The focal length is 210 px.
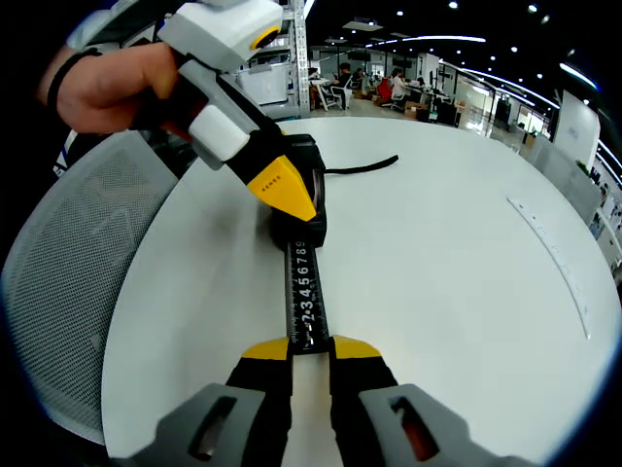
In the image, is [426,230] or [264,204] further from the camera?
[264,204]

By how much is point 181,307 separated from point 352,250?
16.0cm

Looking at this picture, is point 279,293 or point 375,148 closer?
point 279,293

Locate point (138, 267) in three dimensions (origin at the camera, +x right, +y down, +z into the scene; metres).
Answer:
(-0.206, 0.031, 0.173)

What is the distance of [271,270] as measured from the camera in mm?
169

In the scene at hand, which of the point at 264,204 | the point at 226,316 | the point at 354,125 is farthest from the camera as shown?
the point at 354,125

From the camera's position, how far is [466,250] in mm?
171

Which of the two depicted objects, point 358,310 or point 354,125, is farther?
point 354,125

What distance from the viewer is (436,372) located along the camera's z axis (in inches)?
3.95

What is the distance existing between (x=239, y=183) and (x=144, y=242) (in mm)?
160

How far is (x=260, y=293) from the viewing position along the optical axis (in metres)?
0.15

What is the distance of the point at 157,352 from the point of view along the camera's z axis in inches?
4.40

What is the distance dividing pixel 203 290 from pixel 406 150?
0.40 m

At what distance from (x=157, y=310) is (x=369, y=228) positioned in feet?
0.72

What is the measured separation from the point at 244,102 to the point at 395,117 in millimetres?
4093

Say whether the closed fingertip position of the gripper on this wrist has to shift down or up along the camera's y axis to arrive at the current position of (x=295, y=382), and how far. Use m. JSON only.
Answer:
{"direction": "down", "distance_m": 0.028}

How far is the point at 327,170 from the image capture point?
275 millimetres

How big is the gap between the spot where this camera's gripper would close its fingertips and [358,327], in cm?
2.7

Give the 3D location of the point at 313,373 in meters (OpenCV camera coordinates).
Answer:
(-0.001, 0.084, 0.111)

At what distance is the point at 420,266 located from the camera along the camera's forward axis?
0.537ft

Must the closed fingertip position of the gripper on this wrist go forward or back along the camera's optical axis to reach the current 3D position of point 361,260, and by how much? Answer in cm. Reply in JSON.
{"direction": "forward", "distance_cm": 4.7}

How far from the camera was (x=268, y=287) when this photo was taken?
0.16 metres

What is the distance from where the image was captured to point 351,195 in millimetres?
238

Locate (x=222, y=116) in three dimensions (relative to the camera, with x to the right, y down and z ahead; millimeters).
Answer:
(-52, -69, 91)

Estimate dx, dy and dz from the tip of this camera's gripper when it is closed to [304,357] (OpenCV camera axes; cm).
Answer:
(-1.0, 1.1, -1.2)

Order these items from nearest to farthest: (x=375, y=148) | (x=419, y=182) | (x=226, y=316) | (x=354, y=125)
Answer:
1. (x=226, y=316)
2. (x=419, y=182)
3. (x=375, y=148)
4. (x=354, y=125)
